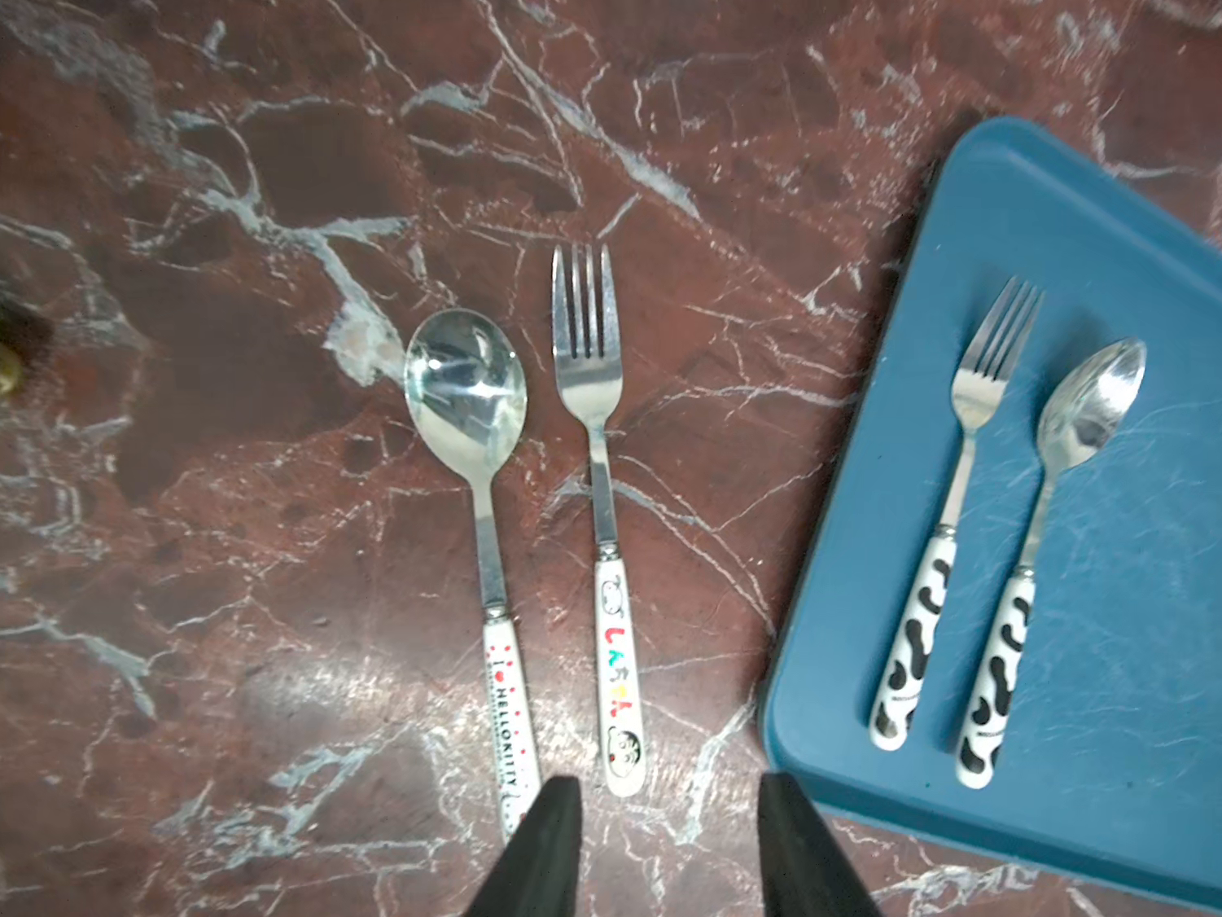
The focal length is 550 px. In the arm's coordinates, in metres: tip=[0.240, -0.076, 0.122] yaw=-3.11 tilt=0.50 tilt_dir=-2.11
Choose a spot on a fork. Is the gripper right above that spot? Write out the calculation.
Fork: pixel (992, 354)
Where the gripper would land: (582, 617)
Gap right in the picture ≈ 0.166 m
Gap up in the picture ≈ 0.094 m
Picture right, in the arm's axes = (cos(yaw), sin(yaw)) = (cos(-3.11), sin(-3.11)) = (-1.000, -0.032)
Picture up, in the arm's axes = (-sin(yaw), cos(yaw)) = (0.032, -1.000)
Move = gap right * picture right + gap up * picture up = 0.166 * (-1.000, -0.032) + 0.094 * (0.032, -1.000) = (-0.163, -0.099) m
Goal = tip + move = (0.240, -0.076) + (-0.163, -0.099) = (0.077, -0.175) m
Distance to move = sqrt((-0.163)^2 + (-0.099)^2) = 0.191 m
Lined up (within 0.02 m)? 0.191 >= 0.02, so no
